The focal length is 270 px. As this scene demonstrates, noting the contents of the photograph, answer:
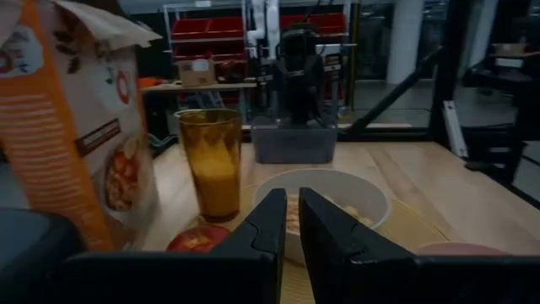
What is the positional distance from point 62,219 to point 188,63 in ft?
9.756

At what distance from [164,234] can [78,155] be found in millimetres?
191

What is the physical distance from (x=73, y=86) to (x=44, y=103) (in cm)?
2.7

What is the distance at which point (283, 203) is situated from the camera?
0.089 meters

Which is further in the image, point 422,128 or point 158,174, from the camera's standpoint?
point 422,128

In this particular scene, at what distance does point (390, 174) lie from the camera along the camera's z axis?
0.555 m

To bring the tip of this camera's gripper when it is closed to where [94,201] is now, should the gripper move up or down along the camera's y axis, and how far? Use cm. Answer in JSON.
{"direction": "down", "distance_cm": 2.6}

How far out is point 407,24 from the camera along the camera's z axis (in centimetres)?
527.1

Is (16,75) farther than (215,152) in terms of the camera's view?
No

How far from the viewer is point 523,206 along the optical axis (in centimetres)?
42.9

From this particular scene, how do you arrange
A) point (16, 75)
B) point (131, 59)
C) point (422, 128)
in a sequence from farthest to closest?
point (422, 128), point (131, 59), point (16, 75)

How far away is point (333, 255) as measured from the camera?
0.067m

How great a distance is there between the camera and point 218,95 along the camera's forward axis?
3.543m

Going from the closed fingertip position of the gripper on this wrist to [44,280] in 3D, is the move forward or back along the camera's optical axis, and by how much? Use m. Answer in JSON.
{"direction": "forward", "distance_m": 0.021}

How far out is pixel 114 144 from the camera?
295 mm

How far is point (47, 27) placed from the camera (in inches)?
8.27

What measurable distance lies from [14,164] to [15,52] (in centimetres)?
9.5

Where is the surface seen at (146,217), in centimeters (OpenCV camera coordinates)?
(-17.6, 8.8, 38.1)

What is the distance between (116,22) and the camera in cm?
28.3

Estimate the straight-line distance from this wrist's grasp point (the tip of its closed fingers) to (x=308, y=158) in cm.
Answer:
51.2

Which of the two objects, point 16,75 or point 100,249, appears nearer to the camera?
point 16,75

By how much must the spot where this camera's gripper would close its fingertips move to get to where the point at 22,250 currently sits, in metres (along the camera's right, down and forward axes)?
(-0.125, 0.025, 0.015)

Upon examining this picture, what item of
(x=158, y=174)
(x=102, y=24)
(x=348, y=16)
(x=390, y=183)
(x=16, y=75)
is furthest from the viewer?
(x=348, y=16)

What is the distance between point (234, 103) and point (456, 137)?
10.424 ft

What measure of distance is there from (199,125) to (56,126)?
0.155 m

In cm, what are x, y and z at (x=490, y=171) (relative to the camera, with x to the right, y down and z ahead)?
(44.3, 3.3, 54.7)

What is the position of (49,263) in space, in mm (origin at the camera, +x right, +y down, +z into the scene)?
(-111, 54, 134)
